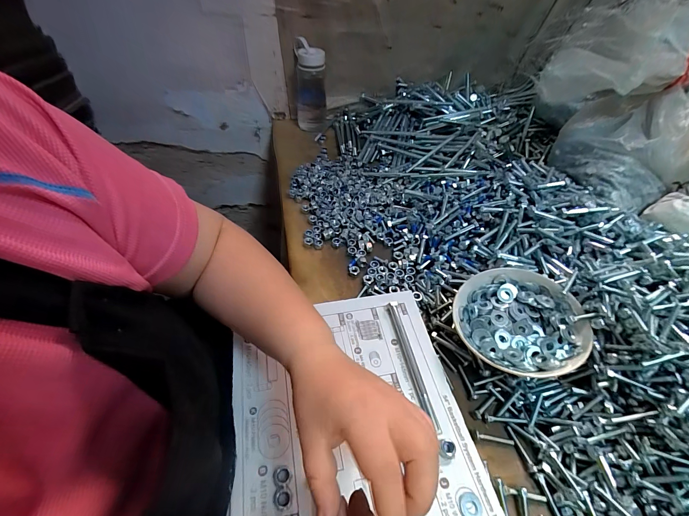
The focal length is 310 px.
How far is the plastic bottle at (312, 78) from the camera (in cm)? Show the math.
Opposite edges: (303, 37), (308, 131)
True size ~ 22.4 cm
Apparent size = sqrt((308 - 303)**2 + (131 - 37)**2) = 94 px
Distance = focal length * true size / apparent size = 310 * 22.4 / 94 = 73.9 cm
